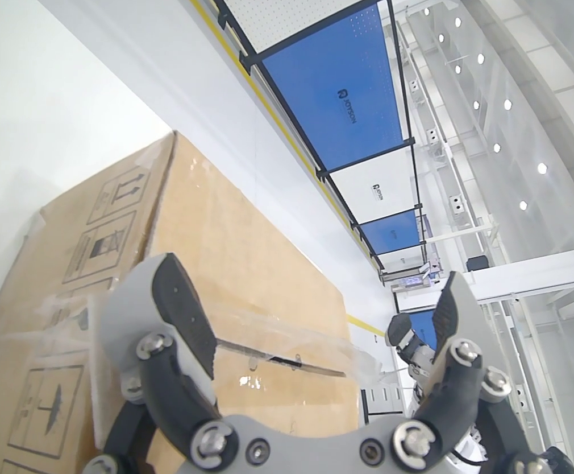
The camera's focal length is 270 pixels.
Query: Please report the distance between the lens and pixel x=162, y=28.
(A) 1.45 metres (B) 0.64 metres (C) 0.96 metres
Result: (A) 1.45 metres
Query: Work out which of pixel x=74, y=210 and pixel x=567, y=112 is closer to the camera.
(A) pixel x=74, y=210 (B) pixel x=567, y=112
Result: (A) pixel x=74, y=210
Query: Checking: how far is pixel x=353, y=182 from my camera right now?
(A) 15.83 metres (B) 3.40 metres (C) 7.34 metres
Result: (B) 3.40 metres
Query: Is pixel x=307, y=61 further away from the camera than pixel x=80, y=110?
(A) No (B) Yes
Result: (B) Yes
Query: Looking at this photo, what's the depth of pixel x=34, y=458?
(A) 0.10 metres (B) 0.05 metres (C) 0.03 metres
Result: (A) 0.10 metres
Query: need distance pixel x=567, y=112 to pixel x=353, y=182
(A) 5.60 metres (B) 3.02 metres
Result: (A) 5.60 metres
